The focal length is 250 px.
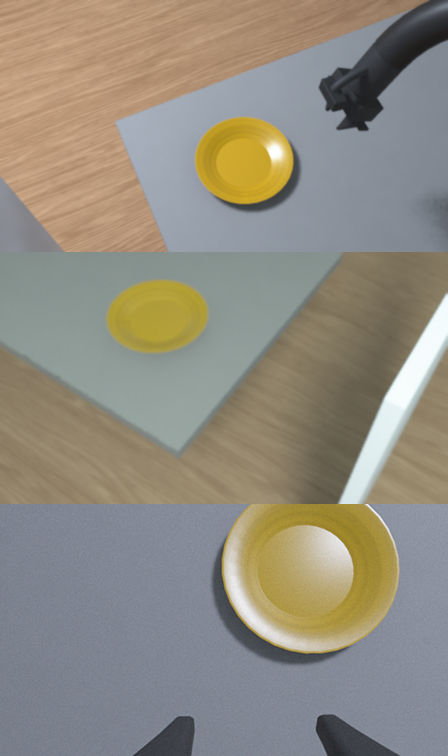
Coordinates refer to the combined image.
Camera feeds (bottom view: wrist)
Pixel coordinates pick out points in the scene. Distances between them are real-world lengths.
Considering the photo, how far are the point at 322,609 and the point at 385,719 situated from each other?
152mm

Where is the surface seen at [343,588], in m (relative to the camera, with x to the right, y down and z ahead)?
(0.151, -0.053, 0.320)

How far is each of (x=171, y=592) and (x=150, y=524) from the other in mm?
98

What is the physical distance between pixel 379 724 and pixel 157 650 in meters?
0.287

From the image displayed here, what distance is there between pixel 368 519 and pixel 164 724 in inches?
14.07

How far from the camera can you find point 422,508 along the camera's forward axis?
13.07 inches

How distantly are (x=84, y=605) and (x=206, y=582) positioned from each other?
16.2 centimetres

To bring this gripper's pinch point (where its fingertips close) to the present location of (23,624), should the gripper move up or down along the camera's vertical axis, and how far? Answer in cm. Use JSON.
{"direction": "up", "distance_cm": 3.6}

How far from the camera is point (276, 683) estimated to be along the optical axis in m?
0.314

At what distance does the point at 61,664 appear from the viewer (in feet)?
1.063

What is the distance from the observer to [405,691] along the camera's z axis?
0.308 m

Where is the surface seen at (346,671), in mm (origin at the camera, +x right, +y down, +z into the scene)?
(151, 51, 313)

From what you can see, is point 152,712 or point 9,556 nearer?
point 152,712

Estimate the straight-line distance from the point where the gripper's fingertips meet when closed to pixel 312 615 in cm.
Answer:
26.3

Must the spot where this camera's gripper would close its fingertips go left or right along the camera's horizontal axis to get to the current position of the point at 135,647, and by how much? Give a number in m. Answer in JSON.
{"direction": "left", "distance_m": 0.123}

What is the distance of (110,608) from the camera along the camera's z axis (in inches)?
12.99

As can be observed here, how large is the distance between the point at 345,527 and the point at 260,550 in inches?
4.36

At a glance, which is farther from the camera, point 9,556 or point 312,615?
point 9,556

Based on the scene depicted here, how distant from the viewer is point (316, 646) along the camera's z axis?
29.8 cm

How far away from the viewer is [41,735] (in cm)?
31.5

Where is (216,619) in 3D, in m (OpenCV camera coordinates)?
(-0.009, -0.013, 0.324)

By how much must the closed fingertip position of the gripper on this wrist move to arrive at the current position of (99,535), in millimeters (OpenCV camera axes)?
(-177, -157, 262)

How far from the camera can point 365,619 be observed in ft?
0.990

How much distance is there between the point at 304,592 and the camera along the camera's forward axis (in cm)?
32.1
